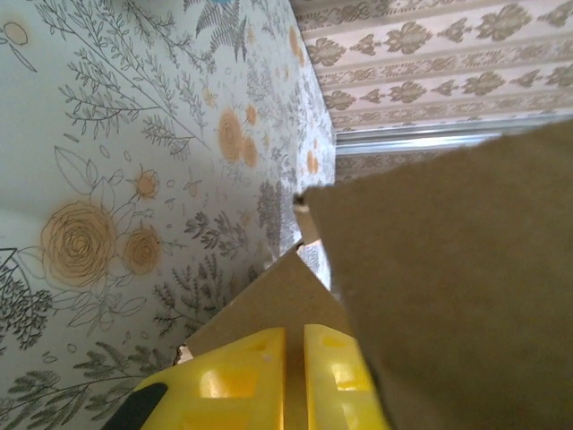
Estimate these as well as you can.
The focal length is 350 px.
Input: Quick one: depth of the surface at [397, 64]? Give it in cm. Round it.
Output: 61
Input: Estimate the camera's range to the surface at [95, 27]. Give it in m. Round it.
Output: 0.17
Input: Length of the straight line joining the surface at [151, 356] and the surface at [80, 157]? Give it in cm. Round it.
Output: 12
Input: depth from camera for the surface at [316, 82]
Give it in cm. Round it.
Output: 63
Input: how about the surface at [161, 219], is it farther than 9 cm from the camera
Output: yes
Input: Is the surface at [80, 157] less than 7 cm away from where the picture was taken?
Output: no
